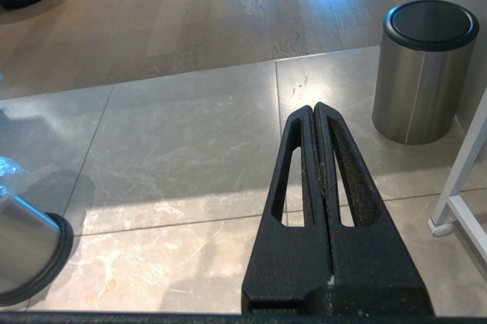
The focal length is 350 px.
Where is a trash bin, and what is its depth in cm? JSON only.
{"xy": [430, 26], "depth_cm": 75.9}
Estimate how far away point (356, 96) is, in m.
1.061
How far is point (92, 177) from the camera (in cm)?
98.5
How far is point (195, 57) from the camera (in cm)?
129.7
